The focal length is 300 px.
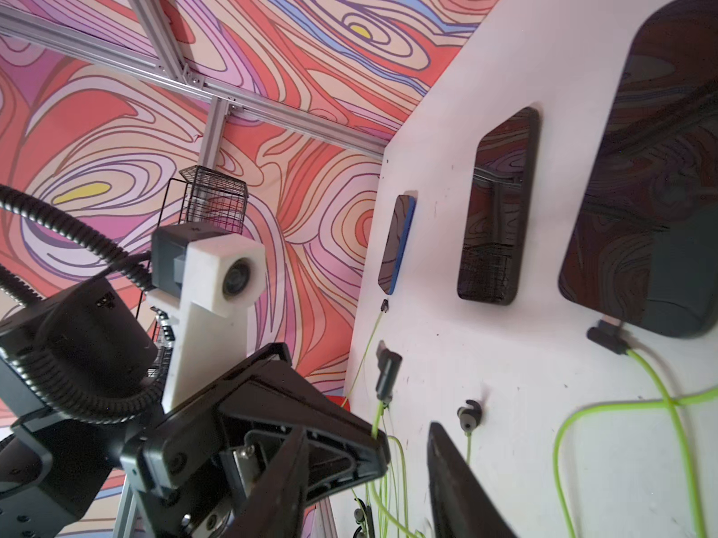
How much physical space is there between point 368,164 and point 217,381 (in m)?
0.668

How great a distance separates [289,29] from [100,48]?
1.381 feet

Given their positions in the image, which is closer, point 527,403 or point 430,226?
point 527,403

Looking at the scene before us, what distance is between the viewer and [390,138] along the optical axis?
2.412 feet

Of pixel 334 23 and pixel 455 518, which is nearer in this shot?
pixel 455 518

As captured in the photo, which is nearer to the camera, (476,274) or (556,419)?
(556,419)

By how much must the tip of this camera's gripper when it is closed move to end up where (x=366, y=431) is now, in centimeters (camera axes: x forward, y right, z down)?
(5.1, 0.0, 2.3)

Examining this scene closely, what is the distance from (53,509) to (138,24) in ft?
2.234

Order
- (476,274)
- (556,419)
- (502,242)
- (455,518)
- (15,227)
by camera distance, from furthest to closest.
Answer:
(15,227) > (476,274) > (502,242) > (556,419) > (455,518)

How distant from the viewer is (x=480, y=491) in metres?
0.067

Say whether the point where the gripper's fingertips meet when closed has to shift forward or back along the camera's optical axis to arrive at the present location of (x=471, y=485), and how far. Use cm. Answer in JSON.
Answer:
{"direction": "back", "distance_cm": 2.7}

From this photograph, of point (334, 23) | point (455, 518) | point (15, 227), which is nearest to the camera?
point (455, 518)

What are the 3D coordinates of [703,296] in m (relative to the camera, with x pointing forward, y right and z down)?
(0.119, 0.141, 0.010)

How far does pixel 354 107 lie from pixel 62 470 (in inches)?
26.17

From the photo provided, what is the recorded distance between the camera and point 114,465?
0.217m

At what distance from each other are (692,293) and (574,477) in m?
0.105

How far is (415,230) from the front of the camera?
439 millimetres

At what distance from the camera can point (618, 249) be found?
0.154m

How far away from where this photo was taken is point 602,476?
0.146m

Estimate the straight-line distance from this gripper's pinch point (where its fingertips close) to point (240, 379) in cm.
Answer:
9.9

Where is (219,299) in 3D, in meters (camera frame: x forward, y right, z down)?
(0.144, -0.065, 0.013)

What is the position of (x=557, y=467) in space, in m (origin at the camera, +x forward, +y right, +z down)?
(0.169, 0.114, 0.106)

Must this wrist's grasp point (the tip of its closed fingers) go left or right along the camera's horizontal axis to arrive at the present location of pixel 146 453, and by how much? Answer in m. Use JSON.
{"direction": "left", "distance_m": 0.094}

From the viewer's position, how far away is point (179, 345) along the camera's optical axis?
149mm

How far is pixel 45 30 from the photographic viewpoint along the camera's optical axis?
0.602 m

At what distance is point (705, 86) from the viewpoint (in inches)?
5.15

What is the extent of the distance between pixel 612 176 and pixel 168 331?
0.256m
